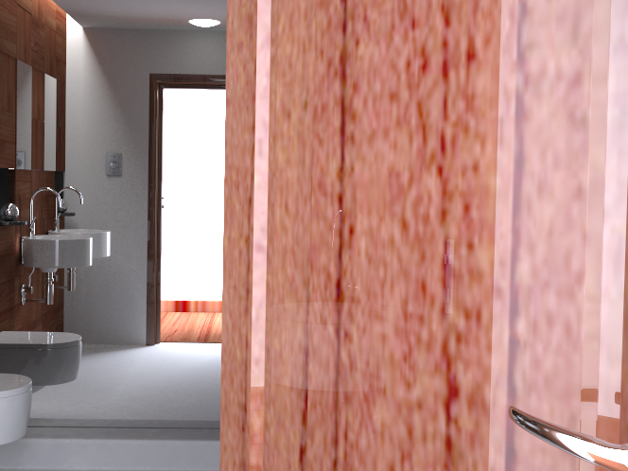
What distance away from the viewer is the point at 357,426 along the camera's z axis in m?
0.74

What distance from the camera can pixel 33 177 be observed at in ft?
11.8

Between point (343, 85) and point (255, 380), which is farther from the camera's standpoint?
point (255, 380)

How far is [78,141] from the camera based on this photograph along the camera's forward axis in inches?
141

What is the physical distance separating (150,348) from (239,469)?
2801 mm

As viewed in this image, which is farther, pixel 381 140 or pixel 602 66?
pixel 381 140

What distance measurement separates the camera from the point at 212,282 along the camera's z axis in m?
3.67

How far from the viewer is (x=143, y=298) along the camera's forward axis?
12.0 feet

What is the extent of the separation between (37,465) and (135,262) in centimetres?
94

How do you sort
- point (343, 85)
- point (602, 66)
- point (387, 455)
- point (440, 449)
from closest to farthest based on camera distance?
1. point (602, 66)
2. point (440, 449)
3. point (387, 455)
4. point (343, 85)

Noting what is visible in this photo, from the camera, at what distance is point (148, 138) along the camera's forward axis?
142 inches

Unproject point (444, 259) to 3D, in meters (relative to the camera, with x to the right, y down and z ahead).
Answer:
(0.10, 0.02, 0.63)

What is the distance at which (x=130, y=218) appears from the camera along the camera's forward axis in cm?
363

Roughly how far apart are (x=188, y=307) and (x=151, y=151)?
70 centimetres

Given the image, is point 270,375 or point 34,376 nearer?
point 270,375

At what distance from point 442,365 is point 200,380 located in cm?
317

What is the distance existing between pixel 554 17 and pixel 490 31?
0.19 feet

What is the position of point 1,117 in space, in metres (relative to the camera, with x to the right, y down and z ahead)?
(-1.35, -0.51, 3.56)

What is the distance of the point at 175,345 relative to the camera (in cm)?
368

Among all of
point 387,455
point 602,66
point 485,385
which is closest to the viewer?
point 602,66

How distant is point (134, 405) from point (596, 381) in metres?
3.38

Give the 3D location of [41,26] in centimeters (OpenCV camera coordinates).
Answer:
(-118, -90, 355)

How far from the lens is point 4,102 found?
140 inches
